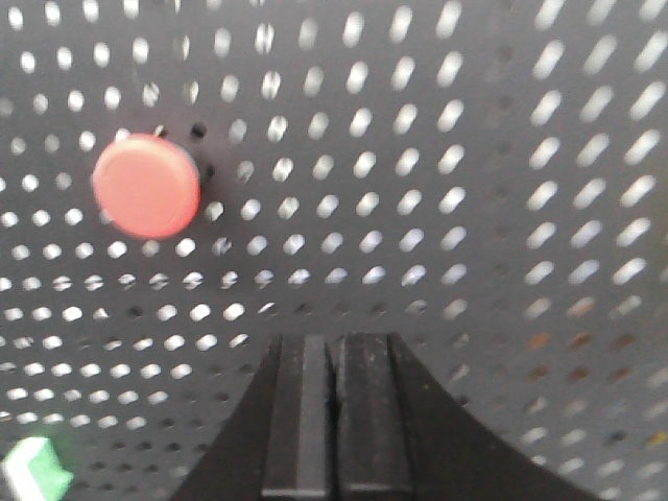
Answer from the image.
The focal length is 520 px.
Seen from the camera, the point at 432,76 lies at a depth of 181 millimetres.
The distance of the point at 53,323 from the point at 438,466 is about 234 millimetres.
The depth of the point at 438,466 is 68 millimetres.
